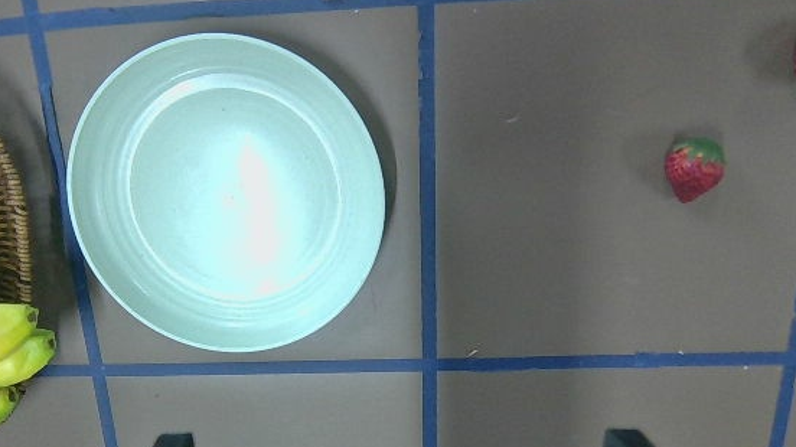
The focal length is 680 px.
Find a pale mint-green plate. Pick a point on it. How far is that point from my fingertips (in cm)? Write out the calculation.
Where the fingertips would meet: at (397, 445), depth ≈ 15.9 cm
Pale mint-green plate: at (227, 193), depth ≈ 42.9 cm
Ahead = object depth - fingertip depth = 42.9 - 15.9 = 27.0 cm
Right of the fingertips ≈ -8.9 cm
Down from the fingertips ≈ -9.5 cm
Straight-line distance = sqrt(ahead^2 + right^2 + down^2) = sqrt(27.0^2 + (-8.9)^2 + (-9.5)^2) = 30.0 cm
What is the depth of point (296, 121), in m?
0.408
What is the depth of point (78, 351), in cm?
48.2
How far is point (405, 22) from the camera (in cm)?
39.5
